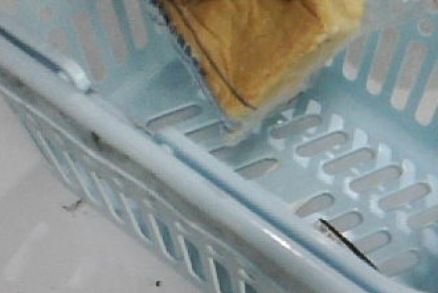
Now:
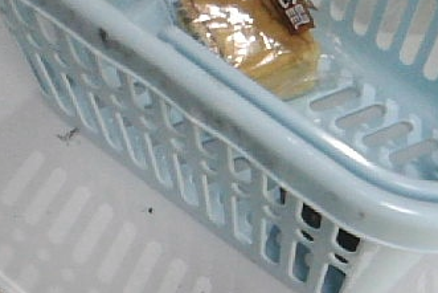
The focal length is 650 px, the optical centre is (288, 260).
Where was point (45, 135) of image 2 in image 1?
[50, 206]
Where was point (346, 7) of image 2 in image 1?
[359, 66]
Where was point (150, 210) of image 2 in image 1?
[157, 283]
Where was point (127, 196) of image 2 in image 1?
[134, 269]
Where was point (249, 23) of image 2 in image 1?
hidden
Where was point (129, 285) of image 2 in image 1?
out of view
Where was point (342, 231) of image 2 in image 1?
out of view
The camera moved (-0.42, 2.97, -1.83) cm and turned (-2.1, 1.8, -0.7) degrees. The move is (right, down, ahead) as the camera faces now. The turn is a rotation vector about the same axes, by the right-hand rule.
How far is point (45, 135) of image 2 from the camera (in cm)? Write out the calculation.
Same point in image 1: (50, 206)
Lens distortion: small
Without the rotation = (50, 206) rotated by (2.1, -1.8, 0.7) degrees = (26, 178)
Shift in y = 178 − 135 = 43 px
Pixels from centre = 178 − 260 = -82 px
Depth = (focal length × move down − pixels from centre × move ahead) / shift = (650 × 2.97 − (-82) × (-1.83)) / 43 = (1930.5 − 150.06) / 43 = 1780.44 / 43 = 41.4 cm
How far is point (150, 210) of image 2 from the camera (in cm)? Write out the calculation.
Same point in image 1: (157, 283)
Lens distortion: small
Without the rotation = (157, 283) rotated by (2.1, -1.8, 0.7) degrees = (136, 258)
Shift in y = 258 − 210 = 48 px
Pixels from centre = 258 − 260 = -2 px
Depth = (focal length × move down − pixels from centre × move ahead) / shift = (650 × 2.97 − (-2) × (-1.83)) / 48 = (1930.5 − 3.66) / 48 = 1926.84 / 48 = 40.1 cm
